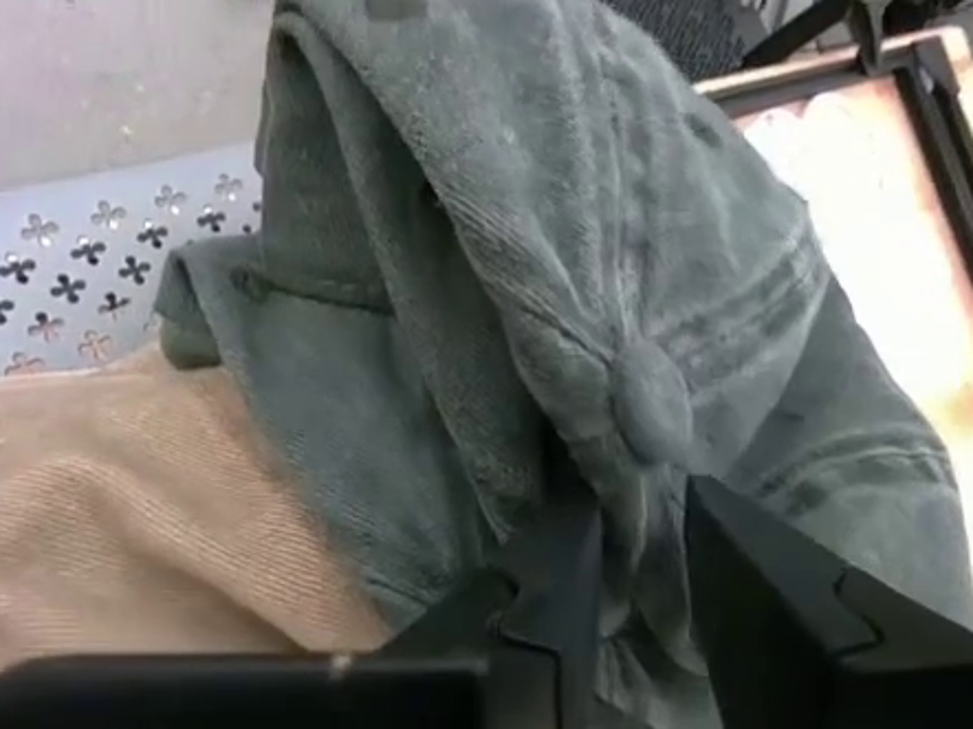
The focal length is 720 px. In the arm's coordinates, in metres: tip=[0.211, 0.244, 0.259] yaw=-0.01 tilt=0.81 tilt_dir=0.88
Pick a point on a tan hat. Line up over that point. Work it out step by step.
Tan hat: pixel (62, 520)
Spot straight below the gripper: (639, 499)
Error right in the picture ~ -0.075 m
Error up in the picture ~ -0.003 m
Picture right, in the arm's axes = (cos(yaw), sin(yaw)) = (cos(-0.01), sin(-0.01)) = (1.000, -0.010)
Picture up, in the arm's axes = (-sin(yaw), cos(yaw)) = (0.010, 1.000)
Move = error right * picture right + error up * picture up = -0.075 * (1.000, -0.010) + (-0.003) * (0.010, 1.000) = (-0.075, -0.002) m
New position = tip + move = (0.211, 0.244) + (-0.075, -0.002) = (0.136, 0.242) m
Distance to move = sqrt((-0.075)**2 + (-0.002)**2) = 0.075 m
Already lined up (within 0.02 m)? 0.075 >= 0.02, so no
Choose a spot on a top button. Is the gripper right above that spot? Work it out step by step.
Top button: pixel (648, 401)
Spot straight below the gripper: (639, 499)
Error right in the picture ~ -0.004 m
Error up in the picture ~ 0.013 m
Picture right, in the arm's axes = (cos(yaw), sin(yaw)) = (cos(-0.01), sin(-0.01)) = (1.000, -0.010)
Picture up, in the arm's axes = (-sin(yaw), cos(yaw)) = (0.010, 1.000)
Move = error right * picture right + error up * picture up = -0.004 * (1.000, -0.010) + 0.013 * (0.010, 1.000) = (-0.004, 0.013) m
New position = tip + move = (0.211, 0.244) + (-0.004, 0.013) = (0.207, 0.257) m
Distance to move = sqrt((-0.004)**2 + 0.013**2) = 0.014 m
Lined up (within 0.02 m)? 0.014 < 0.02, so yes
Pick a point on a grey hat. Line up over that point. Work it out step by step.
Grey hat: pixel (591, 258)
Spot straight below the gripper: (639, 499)
Error right in the picture ~ -0.012 m
Error up in the picture ~ 0.034 m
Picture right, in the arm's axes = (cos(yaw), sin(yaw)) = (cos(-0.01), sin(-0.01)) = (1.000, -0.010)
Picture up, in the arm's axes = (-sin(yaw), cos(yaw)) = (0.010, 1.000)
Move = error right * picture right + error up * picture up = -0.012 * (1.000, -0.010) + 0.034 * (0.010, 1.000) = (-0.012, 0.034) m
New position = tip + move = (0.211, 0.244) + (-0.012, 0.034) = (0.199, 0.278) m
Distance to move = sqrt((-0.012)**2 + 0.034**2) = 0.036 m
Already lined up (within 0.02 m)? 0.036 >= 0.02, so no
